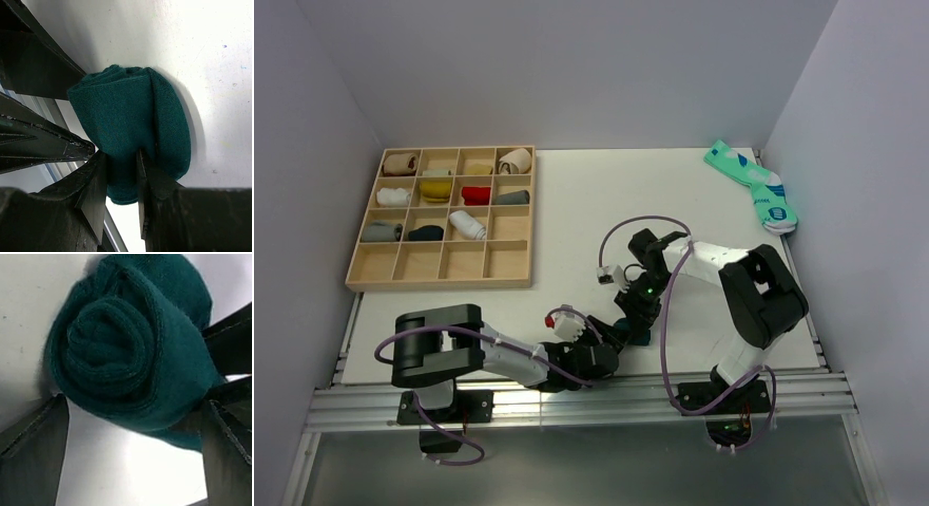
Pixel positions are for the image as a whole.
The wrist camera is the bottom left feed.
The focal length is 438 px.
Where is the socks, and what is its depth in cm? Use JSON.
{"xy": [133, 346], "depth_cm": 12.3}
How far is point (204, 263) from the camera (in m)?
0.21
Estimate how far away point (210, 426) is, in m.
0.12
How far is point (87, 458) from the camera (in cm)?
18.0
